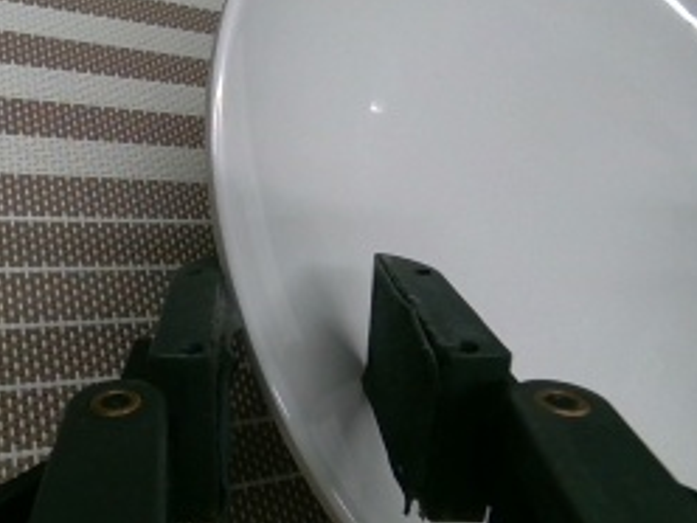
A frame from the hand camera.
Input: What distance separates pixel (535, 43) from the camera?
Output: 18.3 centimeters, roughly.
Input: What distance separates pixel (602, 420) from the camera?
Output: 7.0 centimeters, roughly.
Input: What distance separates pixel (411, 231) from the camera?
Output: 13.2 centimeters, roughly.
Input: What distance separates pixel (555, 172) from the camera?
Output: 17.6 centimeters, roughly.
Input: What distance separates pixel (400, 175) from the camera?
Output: 13.4 centimeters, roughly.
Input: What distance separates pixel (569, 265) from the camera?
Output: 16.7 centimeters, roughly.
